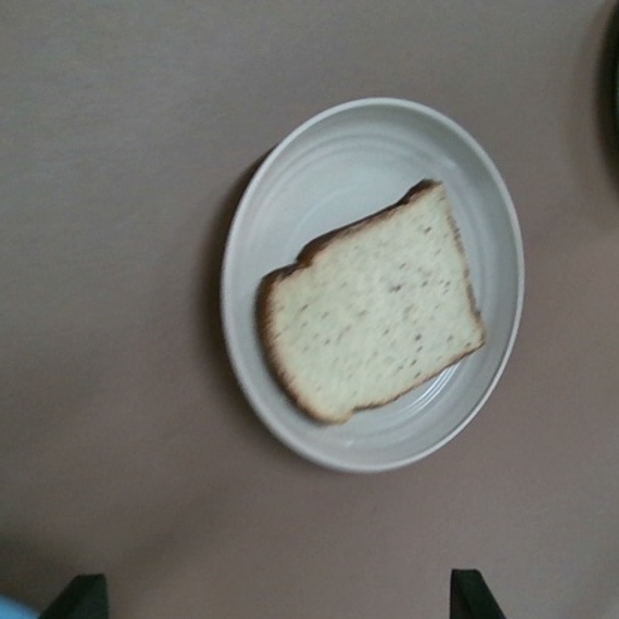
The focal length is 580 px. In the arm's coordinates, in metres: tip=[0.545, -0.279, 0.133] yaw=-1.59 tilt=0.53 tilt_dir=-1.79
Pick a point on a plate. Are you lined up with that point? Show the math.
Plate: at (287, 196)
Going straight down, the gripper lands at: (155, 446)
Offset right in the picture ≈ 0.074 m
Offset up in the picture ≈ 0.121 m
Picture right, in the arm's axes = (cos(yaw), sin(yaw)) = (cos(-1.59), sin(-1.59)) = (-0.019, -1.000)
Picture up, in the arm's axes = (-sin(yaw), cos(yaw)) = (1.000, -0.019)
Move = offset right · picture right + offset up · picture up = 0.074 · (-0.019, -1.000) + 0.121 · (1.000, -0.019) = (0.120, -0.076) m
New position = tip + move = (0.545, -0.279) + (0.120, -0.076) = (0.665, -0.355) m
Distance to move = √(0.120² + (-0.076)²) = 0.142 m
Lined up (within 0.02 m)? 0.142 ≥ 0.02, so no
